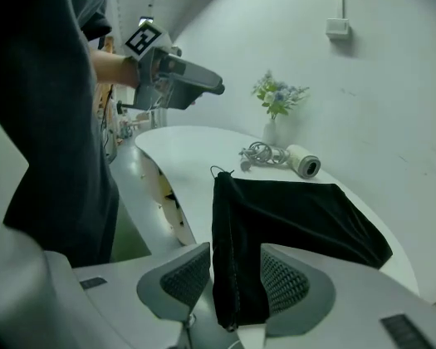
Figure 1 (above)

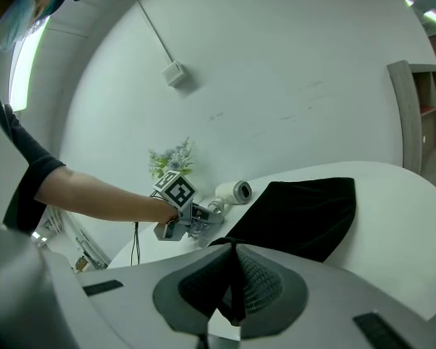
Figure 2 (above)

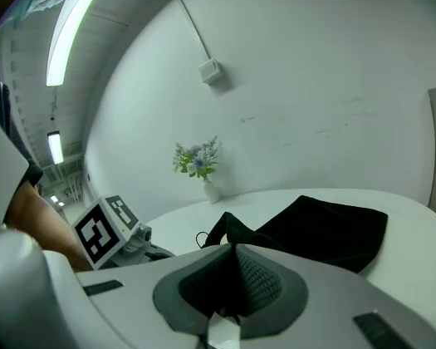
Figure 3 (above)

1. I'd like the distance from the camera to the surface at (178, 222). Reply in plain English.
The distance between the lens and the surface at (178, 222) is 58.3 centimeters.
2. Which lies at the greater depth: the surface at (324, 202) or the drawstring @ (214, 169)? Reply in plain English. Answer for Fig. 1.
Between the surface at (324, 202) and the drawstring @ (214, 169), the object deeper in the scene is the drawstring @ (214, 169).
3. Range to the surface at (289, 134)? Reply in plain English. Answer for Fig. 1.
The surface at (289, 134) sits 52.4 centimeters from the camera.
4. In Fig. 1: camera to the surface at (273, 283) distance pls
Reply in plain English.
The camera depth at the surface at (273, 283) is 7.1 centimeters.
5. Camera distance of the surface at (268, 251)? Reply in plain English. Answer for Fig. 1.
From the lens, the surface at (268, 251) is about 8.3 centimeters away.
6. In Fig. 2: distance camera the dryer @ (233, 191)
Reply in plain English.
From the lens, the dryer @ (233, 191) is about 37.5 centimeters away.
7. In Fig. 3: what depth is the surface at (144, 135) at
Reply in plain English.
The distance between the camera and the surface at (144, 135) comes out to 83.7 centimeters.
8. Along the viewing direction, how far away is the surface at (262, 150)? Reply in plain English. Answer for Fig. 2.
The distance from the camera to the surface at (262, 150) is 51.1 centimeters.
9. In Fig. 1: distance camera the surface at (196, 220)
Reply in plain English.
Measured from the camera, the surface at (196, 220) is 19.5 centimeters away.
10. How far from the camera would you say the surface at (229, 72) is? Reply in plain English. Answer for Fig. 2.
The distance between the camera and the surface at (229, 72) comes out to 44.2 centimeters.
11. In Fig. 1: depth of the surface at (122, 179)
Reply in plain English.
The surface at (122, 179) has a depth from the camera of 180.9 centimeters.
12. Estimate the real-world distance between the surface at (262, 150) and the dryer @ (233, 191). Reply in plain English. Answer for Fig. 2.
Between the surface at (262, 150) and the dryer @ (233, 191), the distance is 25.0 centimeters.
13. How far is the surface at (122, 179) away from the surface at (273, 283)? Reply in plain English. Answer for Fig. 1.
The actual distance between the surface at (122, 179) and the surface at (273, 283) is close to 235.4 centimeters.
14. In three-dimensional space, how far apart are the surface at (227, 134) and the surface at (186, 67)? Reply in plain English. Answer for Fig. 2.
The surface at (227, 134) and the surface at (186, 67) sit about 37.0 centimeters from each other.
